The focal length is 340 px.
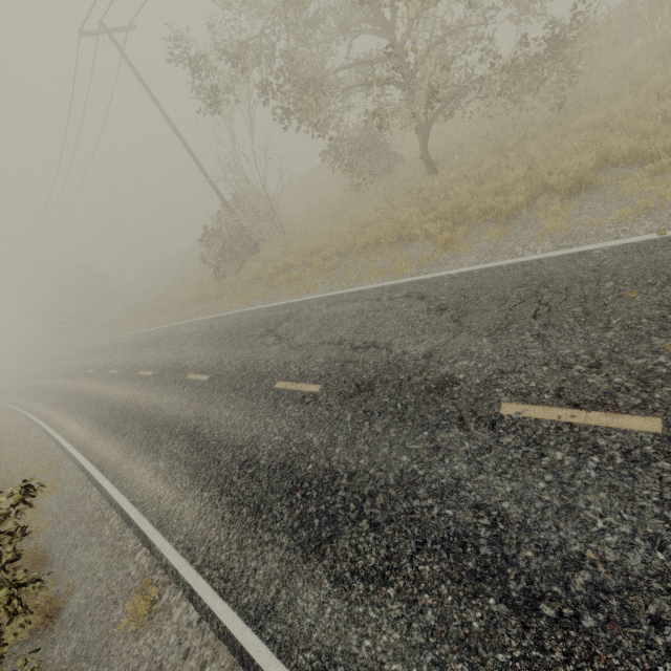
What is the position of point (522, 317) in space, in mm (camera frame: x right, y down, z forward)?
(2998, -294, 5375)

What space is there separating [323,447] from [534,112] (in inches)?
587

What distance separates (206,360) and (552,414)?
10329 mm

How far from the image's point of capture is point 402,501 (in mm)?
4188

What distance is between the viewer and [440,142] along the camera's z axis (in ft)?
56.6

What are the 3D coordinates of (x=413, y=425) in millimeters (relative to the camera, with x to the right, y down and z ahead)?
(1147, 1316, 4926)

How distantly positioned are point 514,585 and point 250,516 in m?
3.86

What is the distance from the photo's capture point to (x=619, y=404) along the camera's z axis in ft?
12.0

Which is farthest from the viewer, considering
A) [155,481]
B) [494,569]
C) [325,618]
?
[155,481]

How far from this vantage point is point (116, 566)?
6.58 metres

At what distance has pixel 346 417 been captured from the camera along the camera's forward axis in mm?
5789

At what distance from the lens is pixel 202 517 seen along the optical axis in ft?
19.7

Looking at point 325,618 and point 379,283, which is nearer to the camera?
point 325,618

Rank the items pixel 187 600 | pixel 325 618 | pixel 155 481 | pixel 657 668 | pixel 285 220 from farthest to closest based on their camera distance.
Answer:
pixel 285 220 → pixel 155 481 → pixel 187 600 → pixel 325 618 → pixel 657 668

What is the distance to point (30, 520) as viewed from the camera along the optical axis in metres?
10.1

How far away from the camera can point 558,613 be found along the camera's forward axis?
2791mm

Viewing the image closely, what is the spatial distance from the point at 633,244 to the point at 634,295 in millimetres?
1376

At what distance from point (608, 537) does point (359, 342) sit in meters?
5.03

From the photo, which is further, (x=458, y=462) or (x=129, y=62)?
(x=129, y=62)

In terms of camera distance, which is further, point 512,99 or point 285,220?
point 285,220

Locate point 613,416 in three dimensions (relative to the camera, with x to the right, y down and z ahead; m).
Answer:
(2.99, 0.87, 3.61)

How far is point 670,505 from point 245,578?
4879mm

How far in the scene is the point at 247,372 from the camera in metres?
9.09
